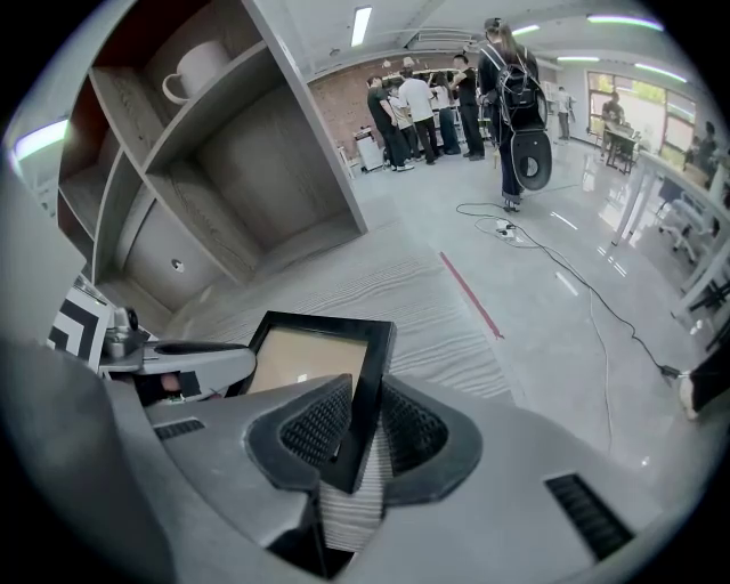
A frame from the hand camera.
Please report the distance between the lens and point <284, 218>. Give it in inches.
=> roughly 13.3 in
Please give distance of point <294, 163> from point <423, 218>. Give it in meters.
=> roughly 1.505 m
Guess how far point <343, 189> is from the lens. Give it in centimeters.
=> roughly 20.1 cm
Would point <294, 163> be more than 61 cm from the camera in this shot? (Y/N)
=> N
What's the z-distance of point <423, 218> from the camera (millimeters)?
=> roughly 1532 mm
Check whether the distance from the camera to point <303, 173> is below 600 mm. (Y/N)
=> Y
